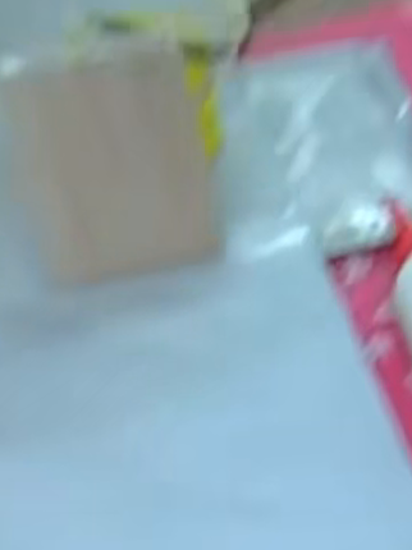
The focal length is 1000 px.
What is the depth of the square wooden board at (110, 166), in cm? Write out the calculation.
Endpoints: (91, 60), (129, 276)
Physical span ≈ 10.9 cm
Span in the image = √((129 − 91)² + (276 − 60)²) = 219 px
Distance from the camera = focal length × physical span ÷ span in the image = 1000 × 10.9 ÷ 219 = 49.8 cm
